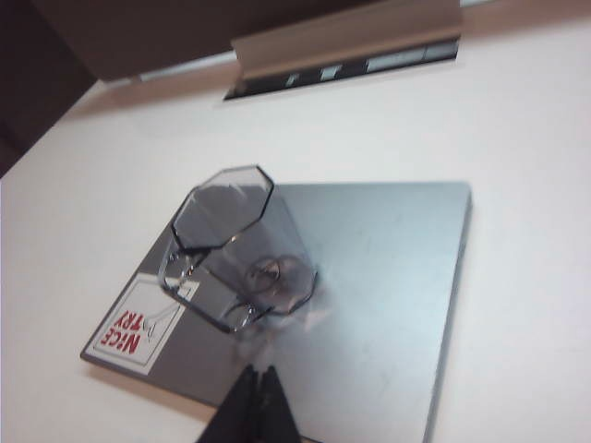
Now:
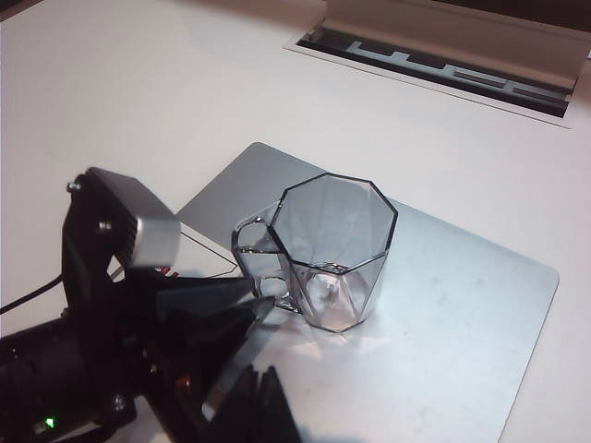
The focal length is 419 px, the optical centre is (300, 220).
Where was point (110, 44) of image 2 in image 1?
[79, 165]
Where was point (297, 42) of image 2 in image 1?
[224, 100]
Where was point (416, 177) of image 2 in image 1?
[337, 160]
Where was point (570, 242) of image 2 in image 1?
[482, 155]
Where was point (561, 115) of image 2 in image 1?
[454, 58]
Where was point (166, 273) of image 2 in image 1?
[135, 318]
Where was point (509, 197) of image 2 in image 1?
[420, 142]
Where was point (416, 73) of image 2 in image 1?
[325, 80]
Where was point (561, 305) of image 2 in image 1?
[485, 210]
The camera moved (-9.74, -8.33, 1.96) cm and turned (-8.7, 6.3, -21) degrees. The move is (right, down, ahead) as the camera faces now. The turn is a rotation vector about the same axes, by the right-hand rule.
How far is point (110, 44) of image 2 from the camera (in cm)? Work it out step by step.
Same point in image 1: (79, 165)
Lens distortion: small
With the camera's turn undone = (79, 165) rotated by (8.7, -6.3, 21) degrees = (56, -1)
Shift in x = 56 − 110 = -54 px
Pixels from centre = 56 − 300 = -244 px
Depth = (focal length × move right − pixels from centre × move ahead) ÷ shift = (419 × (-9.74) − (-244) × 1.96) ÷ (-54) = (-4081.06 − (-478.24)) ÷ (-54) = -3602.82 ÷ (-54) = 66.7 cm
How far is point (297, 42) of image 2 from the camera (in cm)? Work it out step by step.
Same point in image 1: (224, 100)
Lens distortion: small
With the camera's turn undone = (224, 100) rotated by (8.7, -6.3, 21) degrees = (235, -5)
Shift in x = 235 − 297 = -62 px
Pixels from centre = 235 − 300 = -65 px
Depth = (focal length × move right − pixels from centre × move ahead) ÷ shift = (419 × (-9.74) − (-65) × 1.96) ÷ (-62) = (-4081.06 − (-127.4)) ÷ (-62) = -3953.66 ÷ (-62) = 63.8 cm
